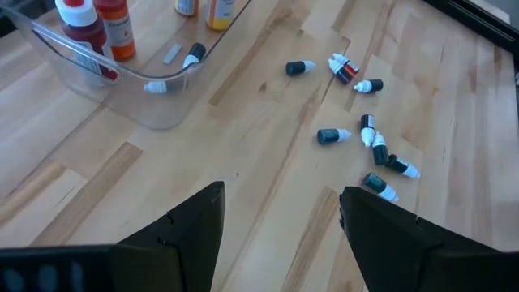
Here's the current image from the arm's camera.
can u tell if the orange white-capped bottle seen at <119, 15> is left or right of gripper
left
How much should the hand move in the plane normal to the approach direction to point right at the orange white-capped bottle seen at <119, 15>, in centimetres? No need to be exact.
left by 16cm, up by 9cm
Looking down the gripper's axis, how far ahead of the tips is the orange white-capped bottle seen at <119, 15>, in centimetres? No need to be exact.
approximately 20cm
